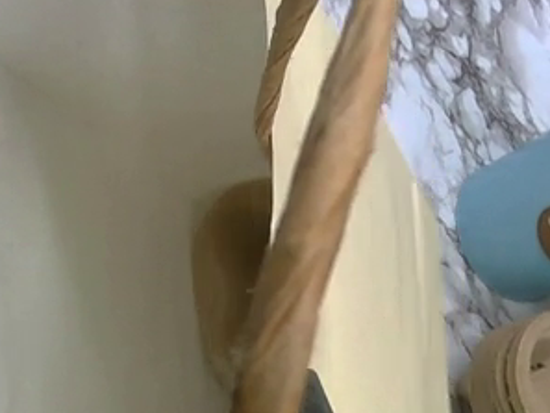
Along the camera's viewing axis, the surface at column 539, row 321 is 39.3 cm out.
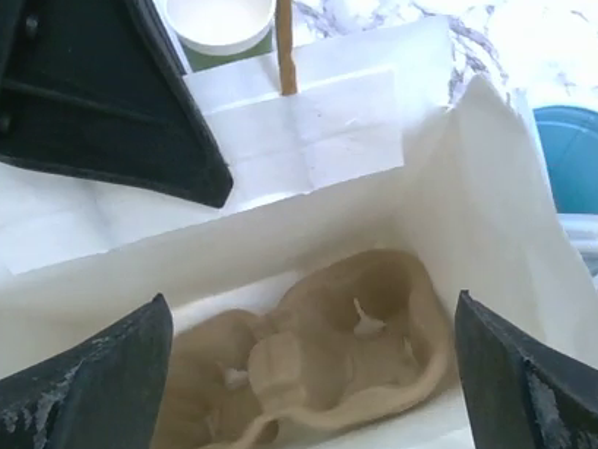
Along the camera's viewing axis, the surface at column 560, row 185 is 40.1 cm out.
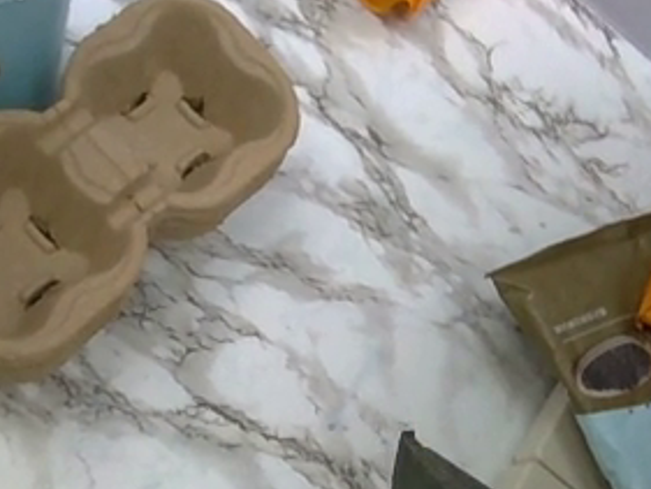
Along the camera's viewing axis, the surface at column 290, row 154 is 55.5 cm out.
